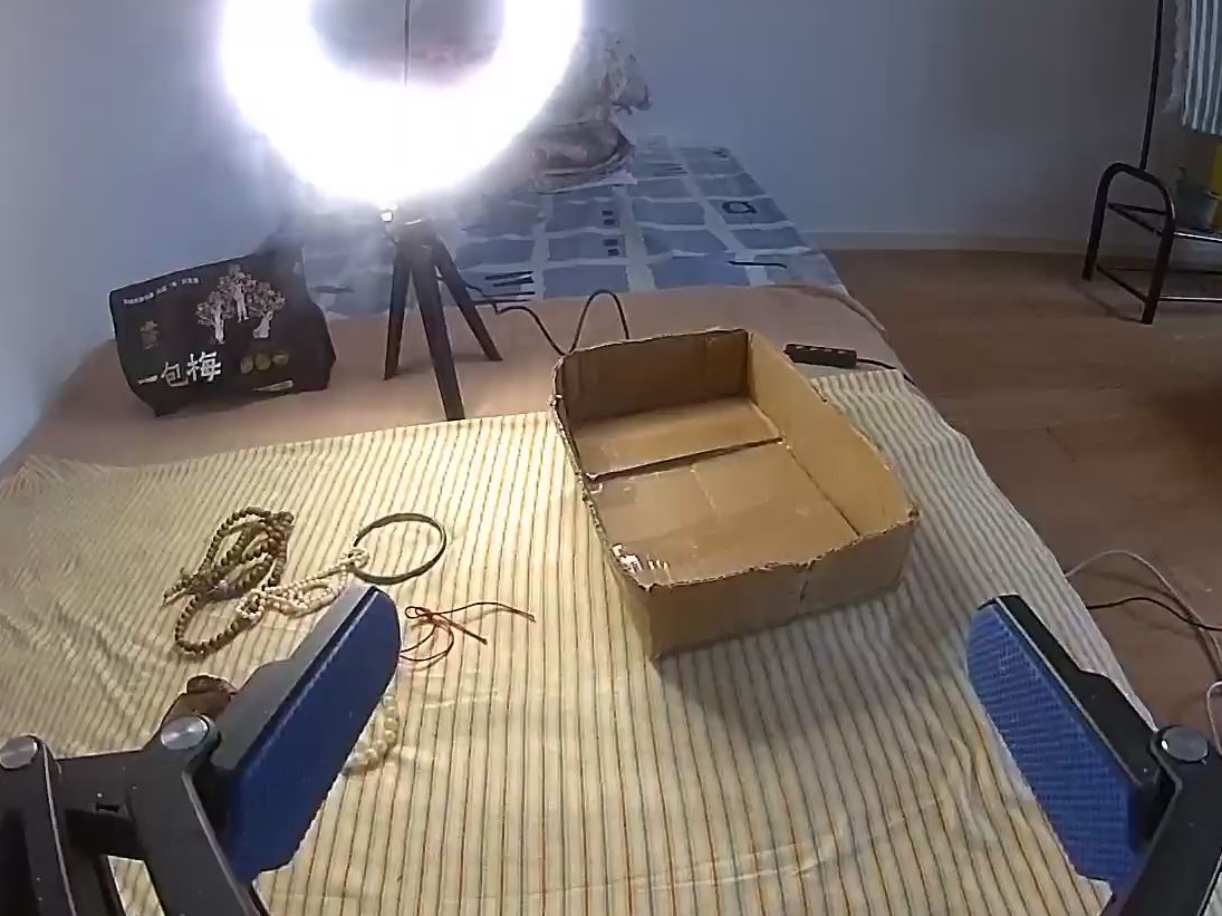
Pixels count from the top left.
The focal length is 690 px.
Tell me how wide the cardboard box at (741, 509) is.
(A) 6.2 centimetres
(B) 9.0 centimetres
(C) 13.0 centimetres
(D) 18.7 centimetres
D
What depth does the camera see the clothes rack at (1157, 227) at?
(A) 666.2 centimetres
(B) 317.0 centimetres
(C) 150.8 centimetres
C
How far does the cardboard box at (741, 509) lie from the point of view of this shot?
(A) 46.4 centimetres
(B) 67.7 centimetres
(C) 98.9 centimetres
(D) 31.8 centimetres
A
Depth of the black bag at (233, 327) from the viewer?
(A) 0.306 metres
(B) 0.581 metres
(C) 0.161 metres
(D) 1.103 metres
B
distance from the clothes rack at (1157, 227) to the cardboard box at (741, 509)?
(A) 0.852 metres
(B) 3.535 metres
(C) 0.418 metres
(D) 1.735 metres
D
